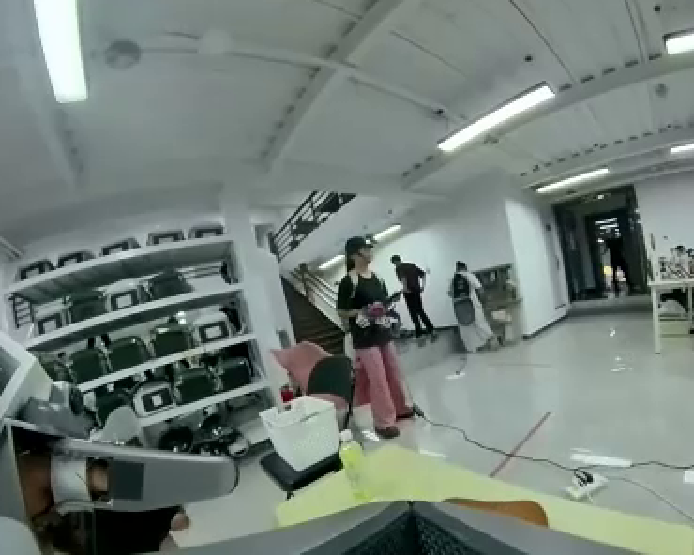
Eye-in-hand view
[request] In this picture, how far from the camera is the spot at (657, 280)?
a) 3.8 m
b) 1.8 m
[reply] b
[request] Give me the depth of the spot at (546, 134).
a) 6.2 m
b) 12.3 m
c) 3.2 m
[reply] c
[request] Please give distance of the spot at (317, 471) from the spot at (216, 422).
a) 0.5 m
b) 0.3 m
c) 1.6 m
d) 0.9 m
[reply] c
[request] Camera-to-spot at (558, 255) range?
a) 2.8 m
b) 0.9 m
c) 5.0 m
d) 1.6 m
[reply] c
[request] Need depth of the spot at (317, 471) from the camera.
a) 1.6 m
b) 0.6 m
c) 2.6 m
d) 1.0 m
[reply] d
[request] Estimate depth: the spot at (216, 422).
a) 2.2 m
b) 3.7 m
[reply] a
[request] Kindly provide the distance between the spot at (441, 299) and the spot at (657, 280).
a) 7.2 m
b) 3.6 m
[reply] b
